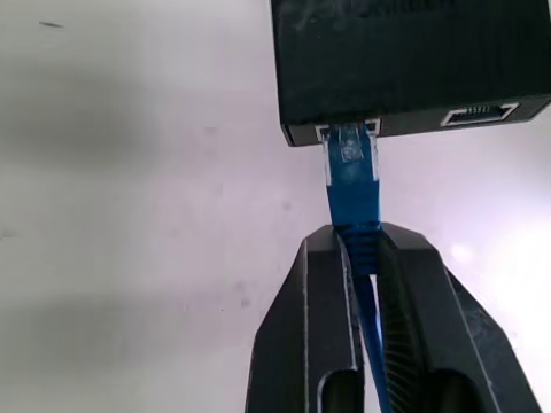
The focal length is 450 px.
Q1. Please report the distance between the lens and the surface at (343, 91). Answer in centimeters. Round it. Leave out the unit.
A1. 9

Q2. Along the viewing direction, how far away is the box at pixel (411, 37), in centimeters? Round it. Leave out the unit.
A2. 8

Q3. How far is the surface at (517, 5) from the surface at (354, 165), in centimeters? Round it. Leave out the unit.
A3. 4

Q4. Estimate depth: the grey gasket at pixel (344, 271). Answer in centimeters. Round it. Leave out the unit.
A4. not in this picture

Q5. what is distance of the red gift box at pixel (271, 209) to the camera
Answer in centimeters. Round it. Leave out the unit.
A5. red gift box not visible

